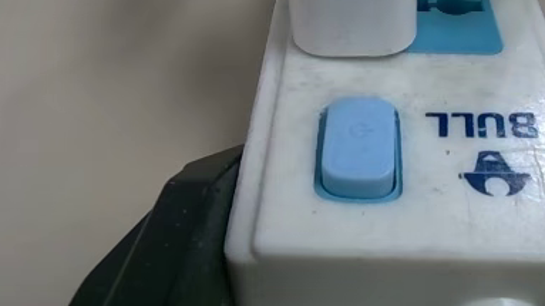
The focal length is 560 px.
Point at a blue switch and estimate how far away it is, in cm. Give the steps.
Pixel: (357, 150)
Edge pixels: (318, 149), (400, 149)
Apparent size = 400 - 318 = 82 px
Real size ~ 1.2 cm
Distance = focal length * real size / apparent size = 560 * 1.2 / 82 = 8.2 cm
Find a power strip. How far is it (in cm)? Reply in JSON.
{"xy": [420, 188], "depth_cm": 8.4}
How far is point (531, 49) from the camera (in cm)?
10.7
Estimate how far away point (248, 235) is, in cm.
7.8
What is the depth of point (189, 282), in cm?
6.7
